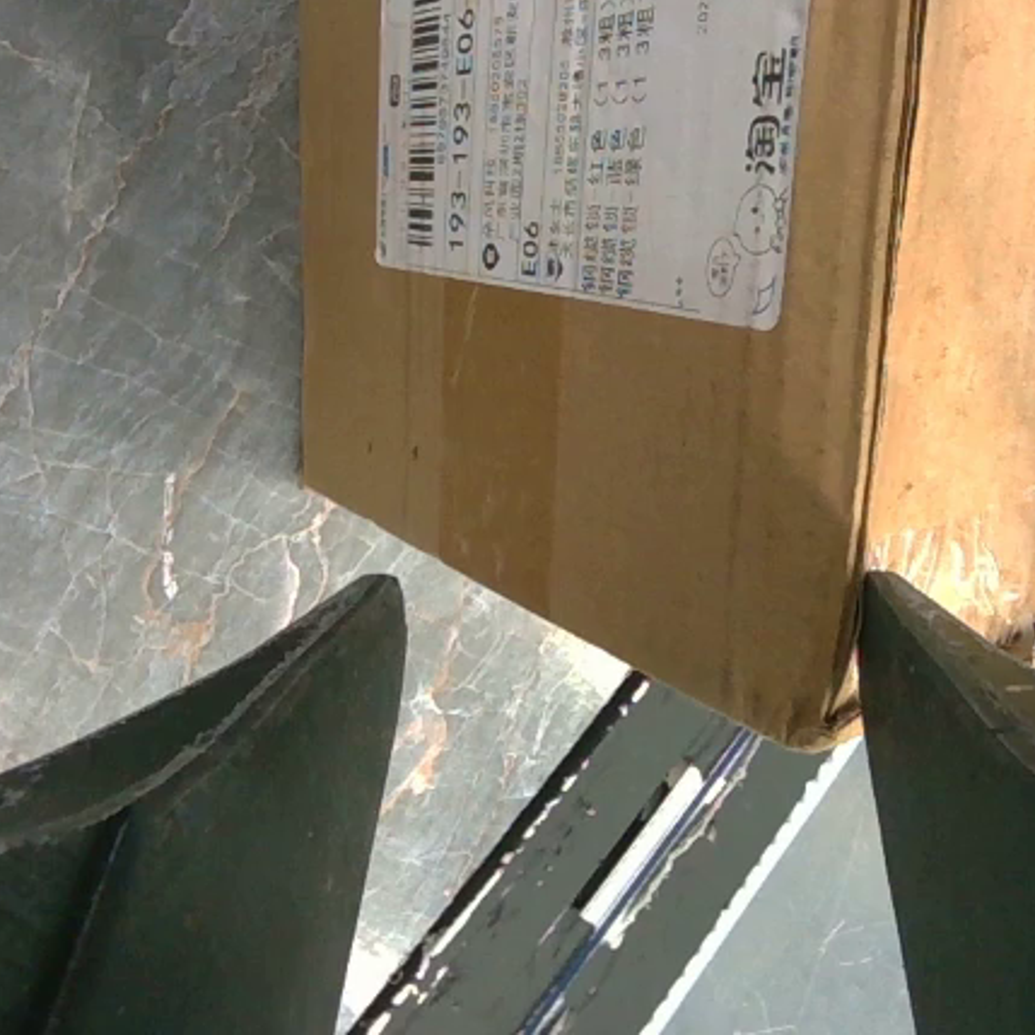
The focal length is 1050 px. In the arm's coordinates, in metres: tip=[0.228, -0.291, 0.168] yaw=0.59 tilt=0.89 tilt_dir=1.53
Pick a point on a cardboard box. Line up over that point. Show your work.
Cardboard box: at (664, 469)
Spot straight below the gripper: (261, 429)
Offset right in the image ~ 0.011 m
Offset up in the image ~ 0.015 m, after correcting for the viewing angle (in raw pixels, the point is below the landing spot)
Image right, in the arm's axes = (cos(yaw), sin(yaw)) = (cos(0.59), sin(0.59)) = (0.831, 0.556)
Image up, in the arm's axes = (-sin(yaw), cos(yaw)) = (-0.556, 0.831)
Move = offset right * image right + offset up * image up = 0.011 * (0.831, 0.556) + 0.015 * (-0.556, 0.831) = (0.001, 0.019) m
New position = tip + move = (0.228, -0.291) + (0.001, 0.019) = (0.229, -0.272) m
Length of the move = sqrt(0.001**2 + 0.019**2) = 0.019 m
Lined up before moving (within 0.02 m)? 0.019 < 0.02, so yes
